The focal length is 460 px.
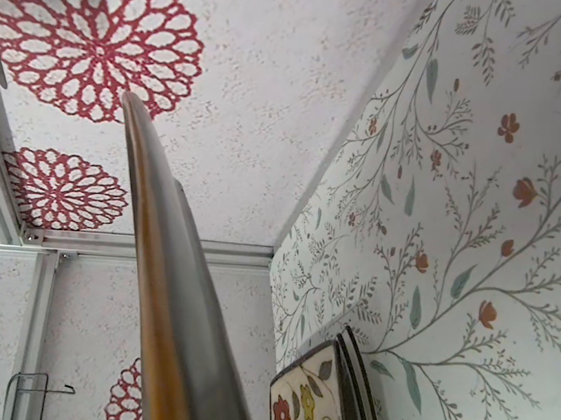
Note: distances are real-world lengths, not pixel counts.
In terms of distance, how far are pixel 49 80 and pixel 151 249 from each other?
469mm

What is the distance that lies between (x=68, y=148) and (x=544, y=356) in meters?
0.530

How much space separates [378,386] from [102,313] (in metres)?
0.475

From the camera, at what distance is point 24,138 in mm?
540

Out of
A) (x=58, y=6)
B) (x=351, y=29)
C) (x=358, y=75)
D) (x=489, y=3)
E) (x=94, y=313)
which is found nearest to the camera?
(x=489, y=3)

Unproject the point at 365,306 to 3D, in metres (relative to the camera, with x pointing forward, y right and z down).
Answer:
(0.454, 0.078, 0.085)

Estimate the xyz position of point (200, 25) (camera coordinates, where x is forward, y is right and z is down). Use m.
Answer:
(0.442, -0.080, -0.169)

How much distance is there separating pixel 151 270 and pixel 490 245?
269 mm

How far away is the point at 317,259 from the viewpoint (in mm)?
574

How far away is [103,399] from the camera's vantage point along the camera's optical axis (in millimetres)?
661

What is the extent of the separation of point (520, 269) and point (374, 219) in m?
0.173

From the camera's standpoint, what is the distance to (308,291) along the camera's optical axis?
1.963 ft

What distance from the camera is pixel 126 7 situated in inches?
16.35

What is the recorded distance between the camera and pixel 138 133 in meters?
0.113

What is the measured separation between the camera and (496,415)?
0.291m

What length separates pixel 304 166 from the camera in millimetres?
641

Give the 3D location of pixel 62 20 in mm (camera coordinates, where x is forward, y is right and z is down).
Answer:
(417, -209, -170)

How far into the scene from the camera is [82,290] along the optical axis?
2.371 feet

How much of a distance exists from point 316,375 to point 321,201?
20.0 centimetres

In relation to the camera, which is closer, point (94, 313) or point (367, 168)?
point (367, 168)

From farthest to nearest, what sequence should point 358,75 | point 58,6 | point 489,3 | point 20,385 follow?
point 20,385
point 358,75
point 58,6
point 489,3

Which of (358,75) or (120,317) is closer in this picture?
(358,75)
